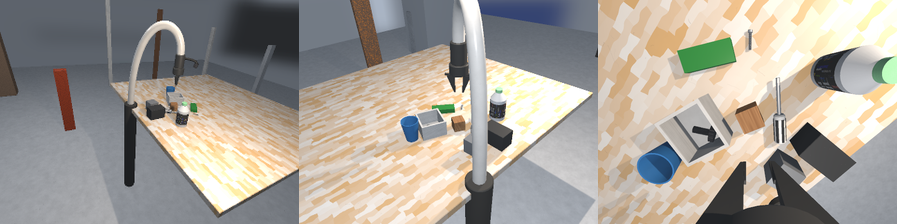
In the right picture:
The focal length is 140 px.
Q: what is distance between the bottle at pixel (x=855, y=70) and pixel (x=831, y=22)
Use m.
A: 0.14 meters
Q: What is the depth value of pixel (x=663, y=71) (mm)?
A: 290 millimeters
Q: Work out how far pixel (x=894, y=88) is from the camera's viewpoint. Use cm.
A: 29 centimeters
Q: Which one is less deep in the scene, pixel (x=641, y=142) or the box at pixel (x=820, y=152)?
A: The box at pixel (x=820, y=152)
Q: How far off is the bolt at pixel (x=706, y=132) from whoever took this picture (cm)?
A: 30 centimeters
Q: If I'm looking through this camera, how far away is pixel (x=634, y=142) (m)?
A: 0.34 meters
